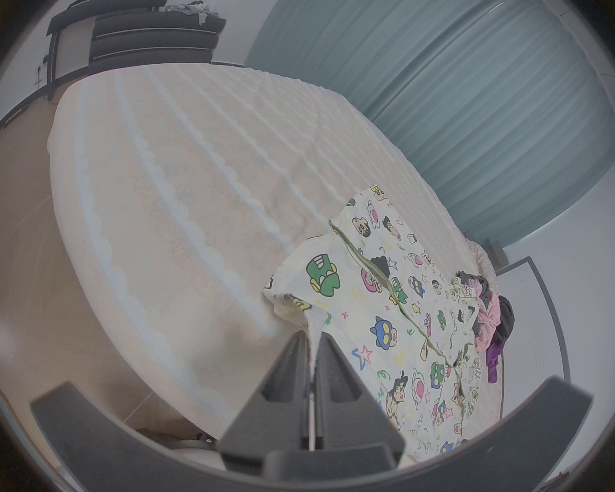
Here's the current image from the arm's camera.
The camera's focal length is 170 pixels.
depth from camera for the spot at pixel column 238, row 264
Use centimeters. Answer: 15.3 centimeters
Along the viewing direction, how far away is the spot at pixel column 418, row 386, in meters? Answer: 0.183 meters
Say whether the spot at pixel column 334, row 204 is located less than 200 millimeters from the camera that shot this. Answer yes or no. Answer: no
